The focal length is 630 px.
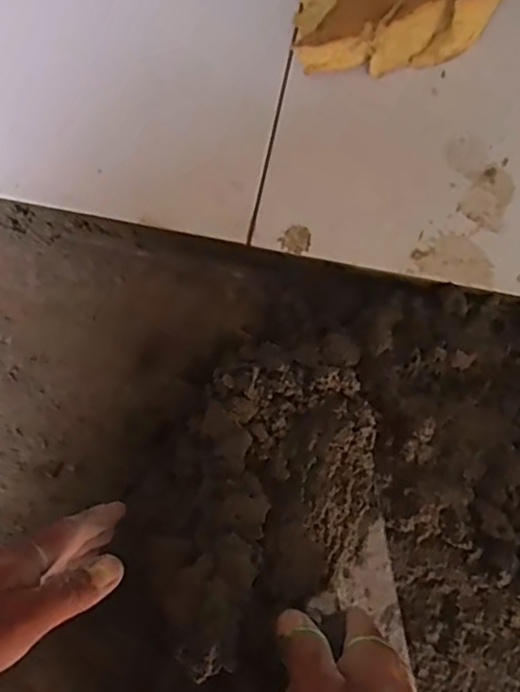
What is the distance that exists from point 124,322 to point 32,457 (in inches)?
5.00

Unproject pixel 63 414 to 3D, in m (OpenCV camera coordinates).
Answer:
(-0.154, 0.055, 0.500)

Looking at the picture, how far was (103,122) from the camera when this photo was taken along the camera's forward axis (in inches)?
25.94

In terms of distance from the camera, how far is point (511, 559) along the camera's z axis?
41.5 centimetres

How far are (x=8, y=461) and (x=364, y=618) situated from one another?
29.3cm

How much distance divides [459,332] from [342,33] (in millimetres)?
256

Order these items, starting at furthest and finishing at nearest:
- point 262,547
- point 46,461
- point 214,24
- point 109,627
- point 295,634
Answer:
point 214,24 → point 46,461 → point 109,627 → point 262,547 → point 295,634

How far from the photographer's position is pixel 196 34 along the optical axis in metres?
0.676

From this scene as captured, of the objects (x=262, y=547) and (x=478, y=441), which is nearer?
(x=262, y=547)

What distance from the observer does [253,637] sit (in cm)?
37.5

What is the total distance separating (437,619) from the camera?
0.422 meters

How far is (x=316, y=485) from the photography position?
410mm

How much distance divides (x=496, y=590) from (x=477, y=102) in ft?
1.271

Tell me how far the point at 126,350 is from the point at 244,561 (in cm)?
20.9

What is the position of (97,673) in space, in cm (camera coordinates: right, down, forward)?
(-11.5, 23.4, 43.8)

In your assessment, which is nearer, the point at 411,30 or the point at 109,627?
the point at 109,627

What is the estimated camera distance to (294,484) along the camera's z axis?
410mm

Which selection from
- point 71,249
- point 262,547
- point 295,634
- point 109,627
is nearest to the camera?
point 295,634

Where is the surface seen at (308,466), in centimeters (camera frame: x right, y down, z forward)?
(3.2, 8.1, 41.5)

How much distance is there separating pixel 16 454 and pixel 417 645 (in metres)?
0.327

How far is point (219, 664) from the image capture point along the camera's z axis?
35.8 cm

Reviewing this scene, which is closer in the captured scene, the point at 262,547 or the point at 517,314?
the point at 262,547

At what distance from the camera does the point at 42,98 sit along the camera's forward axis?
2.072ft
